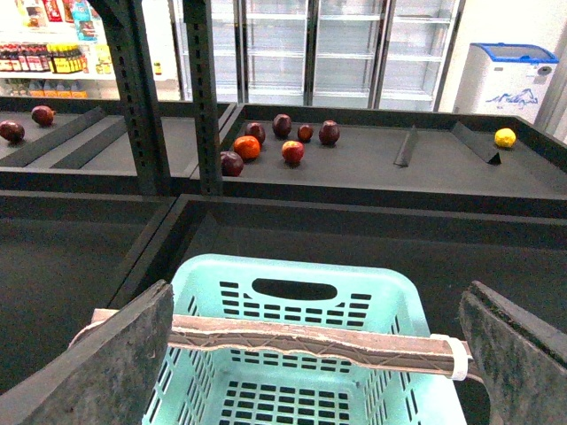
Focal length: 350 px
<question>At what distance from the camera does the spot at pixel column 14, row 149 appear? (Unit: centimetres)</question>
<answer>About 123.6 centimetres</answer>
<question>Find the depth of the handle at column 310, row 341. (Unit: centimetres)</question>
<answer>About 21.2 centimetres</answer>
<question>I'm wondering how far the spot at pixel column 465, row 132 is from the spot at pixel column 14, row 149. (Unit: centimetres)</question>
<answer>About 169.2 centimetres</answer>
